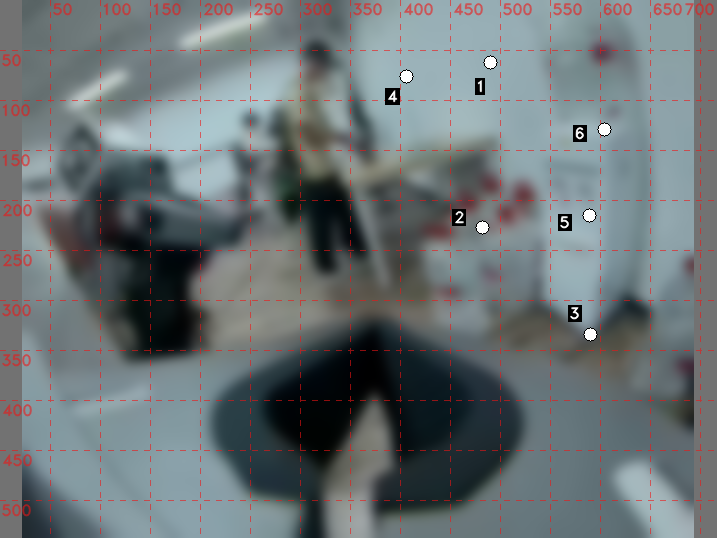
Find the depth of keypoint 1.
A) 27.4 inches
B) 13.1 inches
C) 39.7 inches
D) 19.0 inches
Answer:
C
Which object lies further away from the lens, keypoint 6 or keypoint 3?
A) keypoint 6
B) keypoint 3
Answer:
B
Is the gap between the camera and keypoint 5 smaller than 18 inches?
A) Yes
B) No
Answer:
B
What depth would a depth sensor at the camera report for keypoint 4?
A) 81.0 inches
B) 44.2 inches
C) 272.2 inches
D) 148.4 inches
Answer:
A
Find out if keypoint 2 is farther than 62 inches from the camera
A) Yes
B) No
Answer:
B
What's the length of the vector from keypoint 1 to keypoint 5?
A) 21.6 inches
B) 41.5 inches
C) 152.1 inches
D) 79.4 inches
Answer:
B
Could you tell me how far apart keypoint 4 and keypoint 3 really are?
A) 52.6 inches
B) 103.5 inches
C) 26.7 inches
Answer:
B
